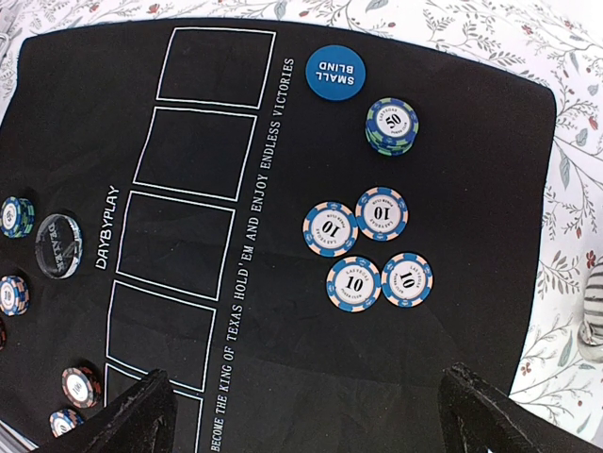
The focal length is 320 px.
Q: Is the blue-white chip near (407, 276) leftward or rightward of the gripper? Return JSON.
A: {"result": "right"}
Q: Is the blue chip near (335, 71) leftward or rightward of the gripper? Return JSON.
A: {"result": "right"}
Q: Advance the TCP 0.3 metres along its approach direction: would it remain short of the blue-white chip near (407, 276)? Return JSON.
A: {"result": false}
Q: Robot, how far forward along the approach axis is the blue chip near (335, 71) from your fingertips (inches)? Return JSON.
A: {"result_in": 8.1}
